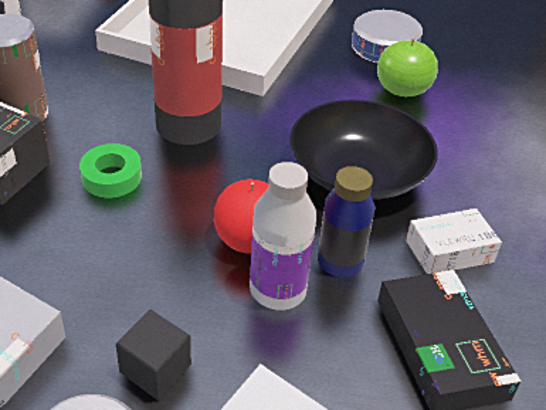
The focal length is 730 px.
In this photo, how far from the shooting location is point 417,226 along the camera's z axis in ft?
2.32

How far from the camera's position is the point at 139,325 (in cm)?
58.9

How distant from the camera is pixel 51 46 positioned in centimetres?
94.2

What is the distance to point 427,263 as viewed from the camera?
697mm

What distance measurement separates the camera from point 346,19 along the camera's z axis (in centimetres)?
102.1

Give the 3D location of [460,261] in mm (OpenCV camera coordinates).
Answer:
(167, 50, 702)

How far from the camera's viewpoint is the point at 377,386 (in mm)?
618

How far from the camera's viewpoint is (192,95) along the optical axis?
76.6 cm

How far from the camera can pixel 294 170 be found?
1.929 ft

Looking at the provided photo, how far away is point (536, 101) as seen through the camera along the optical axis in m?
0.90
